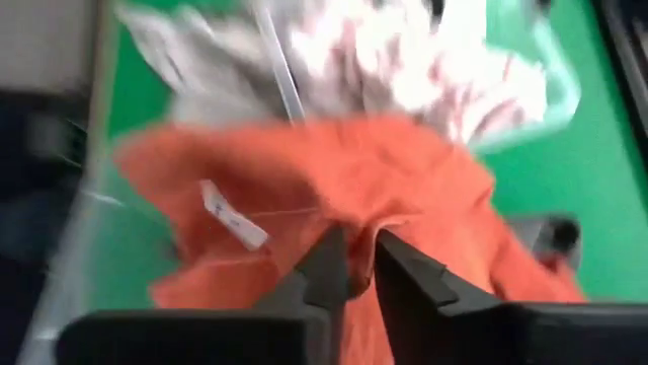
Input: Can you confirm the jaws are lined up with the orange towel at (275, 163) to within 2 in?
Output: Yep.
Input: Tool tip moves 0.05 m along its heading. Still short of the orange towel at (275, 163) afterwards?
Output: Nope.
